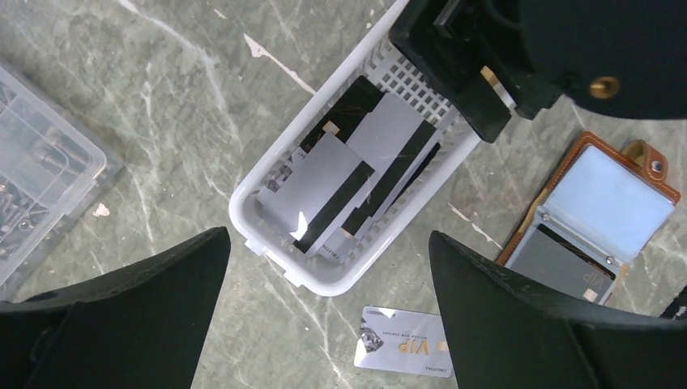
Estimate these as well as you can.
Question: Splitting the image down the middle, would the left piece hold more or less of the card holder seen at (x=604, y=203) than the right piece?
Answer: less

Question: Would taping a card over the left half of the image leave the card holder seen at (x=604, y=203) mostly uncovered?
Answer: yes

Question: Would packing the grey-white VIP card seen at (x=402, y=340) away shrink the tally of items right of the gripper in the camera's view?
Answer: yes

